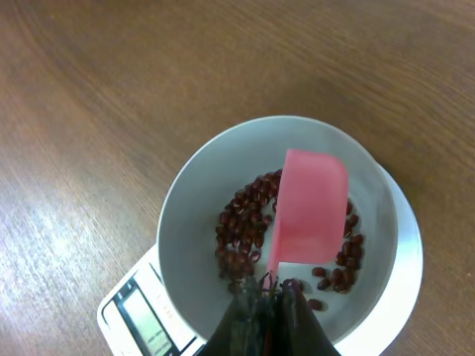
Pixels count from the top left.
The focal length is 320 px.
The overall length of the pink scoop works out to 3.9 centimeters.
